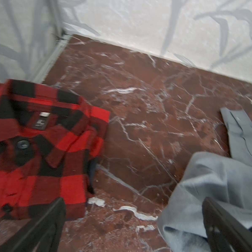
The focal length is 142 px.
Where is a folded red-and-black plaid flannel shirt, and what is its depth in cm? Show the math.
Location: (9, 152)
Opposite edges: (13, 219), (23, 80)
Apparent span = √((23 − 13)² + (219 − 80)²) = 139 px
Physical span ≈ 21.0 cm
Depth = focal length × physical span ÷ apparent span = 142 × 21.0 ÷ 139 = 21.5 cm
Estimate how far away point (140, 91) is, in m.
0.431
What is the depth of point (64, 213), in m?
0.094
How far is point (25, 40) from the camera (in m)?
0.405
